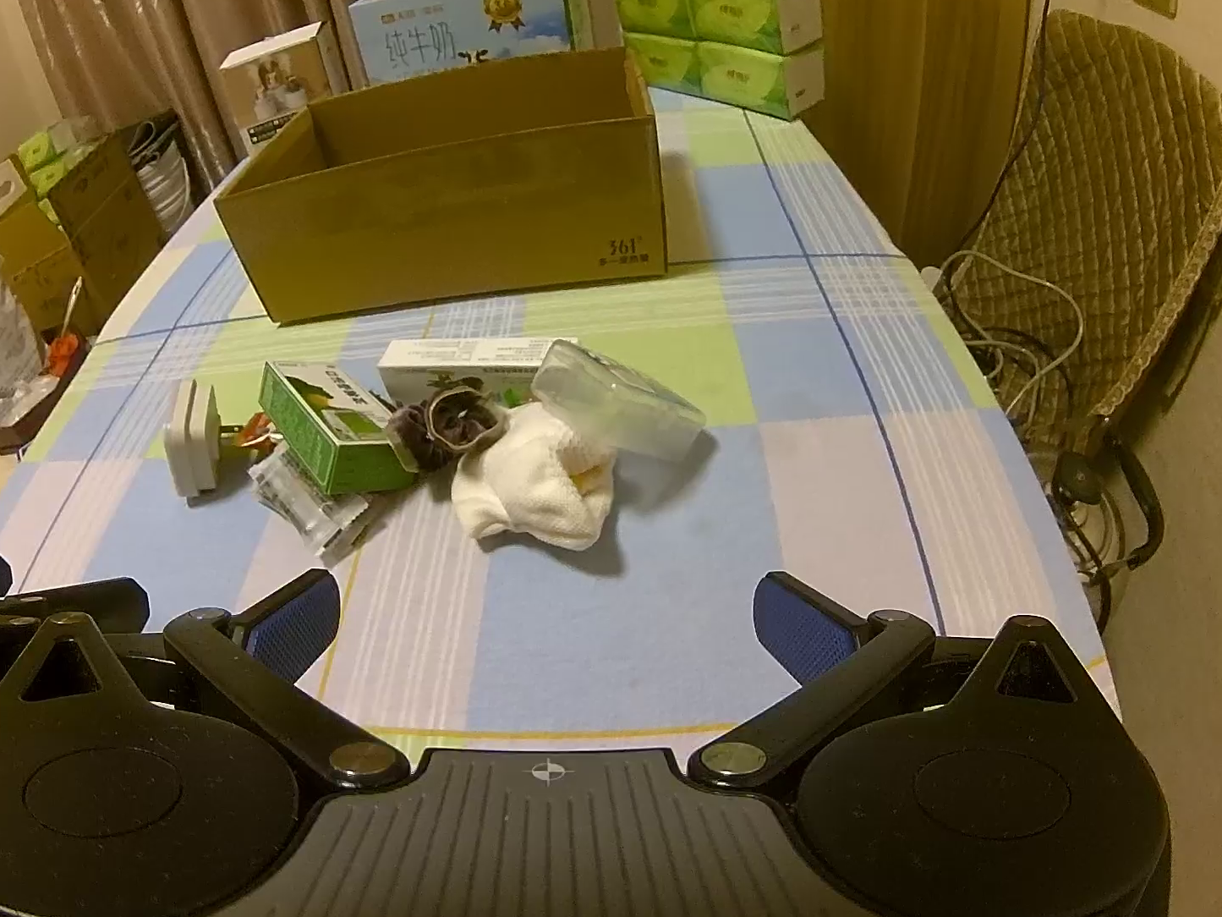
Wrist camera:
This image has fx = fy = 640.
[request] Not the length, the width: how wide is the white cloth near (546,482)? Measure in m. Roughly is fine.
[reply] 0.08 m
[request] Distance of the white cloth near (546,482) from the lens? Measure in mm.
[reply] 279 mm
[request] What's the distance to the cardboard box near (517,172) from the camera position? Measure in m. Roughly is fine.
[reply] 0.40 m
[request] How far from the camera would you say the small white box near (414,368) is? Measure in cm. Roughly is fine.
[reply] 38 cm
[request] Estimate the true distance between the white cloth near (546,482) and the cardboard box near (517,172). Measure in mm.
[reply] 230 mm
